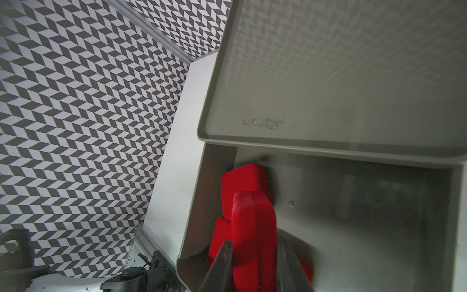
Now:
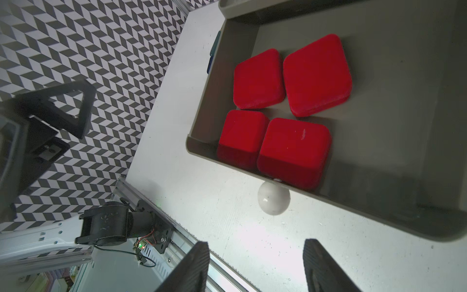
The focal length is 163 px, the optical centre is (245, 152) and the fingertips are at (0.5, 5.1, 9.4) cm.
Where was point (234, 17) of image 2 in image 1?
[211, 144]
